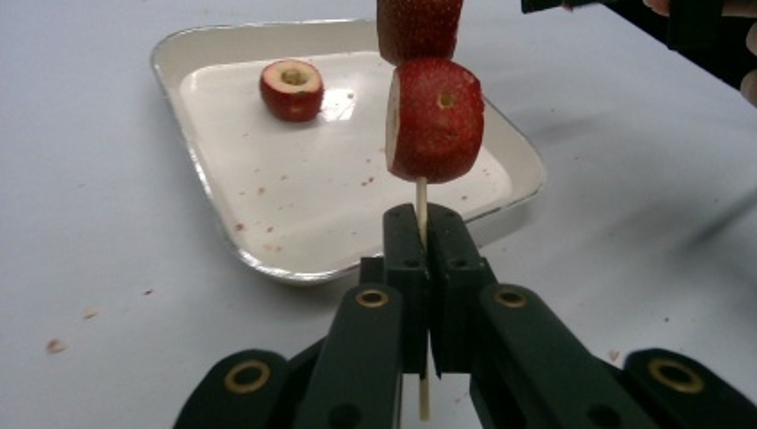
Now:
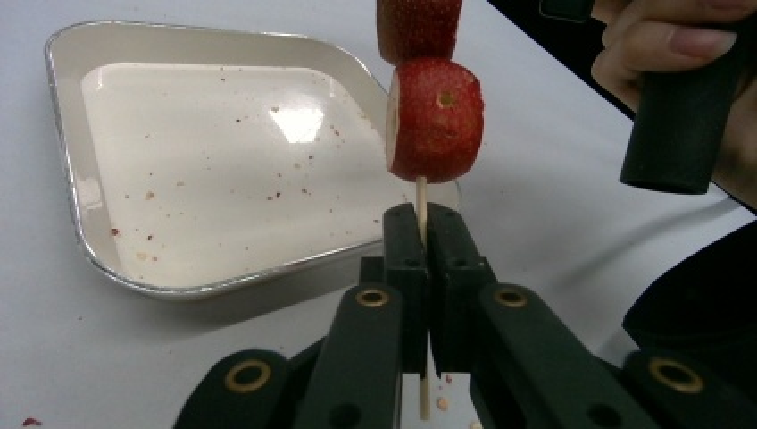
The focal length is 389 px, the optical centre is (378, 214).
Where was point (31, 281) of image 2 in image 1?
[184, 275]
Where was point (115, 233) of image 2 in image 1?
[240, 228]
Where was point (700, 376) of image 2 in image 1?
on the gripper
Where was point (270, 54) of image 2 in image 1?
[336, 41]
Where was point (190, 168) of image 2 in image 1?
[289, 162]
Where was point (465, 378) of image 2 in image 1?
hidden
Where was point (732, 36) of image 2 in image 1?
out of view
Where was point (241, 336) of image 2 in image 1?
hidden
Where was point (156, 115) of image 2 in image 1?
[248, 113]
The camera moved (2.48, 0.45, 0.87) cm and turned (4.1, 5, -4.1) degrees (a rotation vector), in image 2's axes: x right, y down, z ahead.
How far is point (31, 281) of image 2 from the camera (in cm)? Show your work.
Match in image 1: (184, 275)
Lens distortion: small
Without the rotation = (184, 275) rotated by (-4.1, -5, 4.1) degrees = (131, 291)
Shift in x = 131 − 31 = 100 px
Pixels from centre = 131 − 378 = -247 px
Depth = (focal length × move right − pixels from centre × move ahead) / shift = (389 × 2.48 − (-247) × 0.87) / 100 = (964.72 − (-214.89)) / 100 = 1179.61 / 100 = 11.8 cm
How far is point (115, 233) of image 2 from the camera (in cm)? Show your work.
Match in image 1: (240, 228)
Lens distortion: small
Without the rotation = (240, 228) rotated by (-4.1, -5, 4.1) degrees = (198, 245)
Shift in x = 198 − 115 = 83 px
Pixels from centre = 198 − 378 = -180 px
Depth = (focal length × move right − pixels from centre × move ahead) / shift = (389 × 2.48 − (-180) × 0.87) / 83 = (964.72 − (-156.6)) / 83 = 1121.32 / 83 = 13.5 cm
